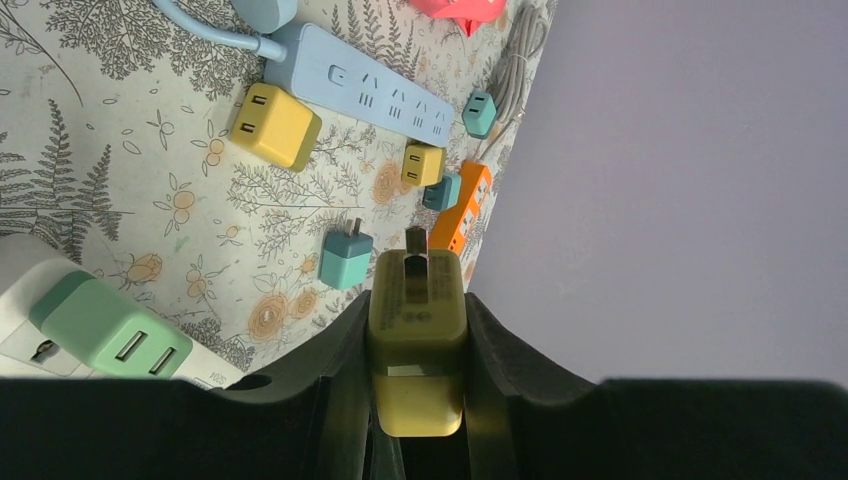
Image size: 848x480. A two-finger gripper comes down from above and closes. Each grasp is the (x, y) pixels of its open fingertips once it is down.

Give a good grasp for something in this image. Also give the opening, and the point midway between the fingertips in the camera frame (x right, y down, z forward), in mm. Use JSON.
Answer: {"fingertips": [[332, 291], [351, 204]], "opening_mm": 83, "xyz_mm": [-76, 4, 389]}

